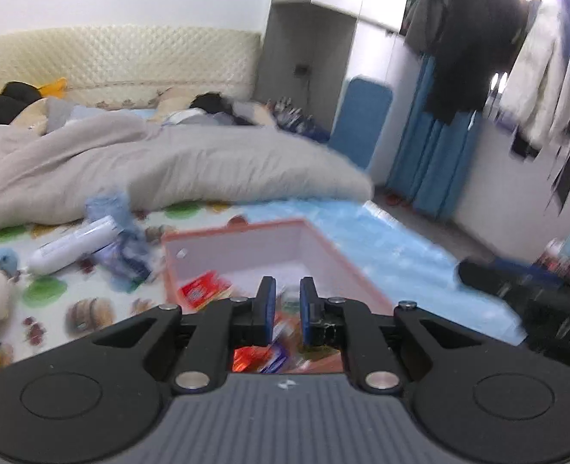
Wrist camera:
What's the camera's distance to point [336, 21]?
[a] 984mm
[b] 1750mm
[b] 1750mm
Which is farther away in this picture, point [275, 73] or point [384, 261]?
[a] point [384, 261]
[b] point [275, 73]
[b] point [275, 73]
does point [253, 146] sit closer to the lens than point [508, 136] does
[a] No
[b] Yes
[b] Yes
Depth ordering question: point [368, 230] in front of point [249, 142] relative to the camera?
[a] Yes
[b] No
[a] Yes
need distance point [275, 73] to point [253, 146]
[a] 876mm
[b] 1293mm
[b] 1293mm
